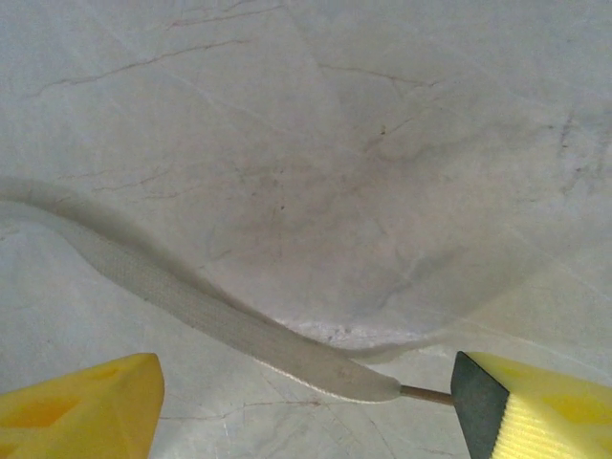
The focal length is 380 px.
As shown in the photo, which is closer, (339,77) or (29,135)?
(339,77)

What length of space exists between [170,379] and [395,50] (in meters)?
0.13

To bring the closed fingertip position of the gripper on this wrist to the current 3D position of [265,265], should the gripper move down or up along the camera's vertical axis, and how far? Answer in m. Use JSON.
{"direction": "up", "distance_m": 0.025}

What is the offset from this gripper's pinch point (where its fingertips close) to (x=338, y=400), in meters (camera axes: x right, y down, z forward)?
(0.010, 0.020, 0.029)

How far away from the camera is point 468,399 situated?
0.09m

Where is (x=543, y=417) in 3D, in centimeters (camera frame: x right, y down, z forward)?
(4.0, 3.1, 6.1)

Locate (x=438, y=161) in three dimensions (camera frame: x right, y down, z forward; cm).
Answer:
(3.3, -1.7, 9.2)

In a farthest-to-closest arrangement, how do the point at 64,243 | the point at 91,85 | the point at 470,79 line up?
the point at 64,243 → the point at 91,85 → the point at 470,79

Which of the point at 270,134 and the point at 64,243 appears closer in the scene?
the point at 270,134

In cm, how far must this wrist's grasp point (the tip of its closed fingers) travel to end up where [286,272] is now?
3.0

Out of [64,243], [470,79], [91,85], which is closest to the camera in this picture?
[470,79]

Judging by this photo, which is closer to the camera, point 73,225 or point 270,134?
point 270,134

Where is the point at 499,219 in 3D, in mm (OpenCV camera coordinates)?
(49, -3, 93)

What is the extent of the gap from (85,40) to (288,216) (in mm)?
74

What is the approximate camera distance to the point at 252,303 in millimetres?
117

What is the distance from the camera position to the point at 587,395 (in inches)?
2.73

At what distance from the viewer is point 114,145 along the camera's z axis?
111 mm

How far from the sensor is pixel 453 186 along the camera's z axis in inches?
3.65

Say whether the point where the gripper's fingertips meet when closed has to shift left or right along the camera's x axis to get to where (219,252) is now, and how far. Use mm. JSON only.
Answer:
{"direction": "left", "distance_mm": 26}

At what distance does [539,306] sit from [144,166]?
0.380 feet

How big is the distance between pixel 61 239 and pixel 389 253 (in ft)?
0.35

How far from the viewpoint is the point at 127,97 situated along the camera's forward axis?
10.5 centimetres

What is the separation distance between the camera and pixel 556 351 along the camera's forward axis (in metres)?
0.10

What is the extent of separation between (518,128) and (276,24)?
0.06 m

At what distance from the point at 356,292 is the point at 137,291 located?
0.07 metres

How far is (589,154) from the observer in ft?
0.28

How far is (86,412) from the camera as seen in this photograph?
0.06m
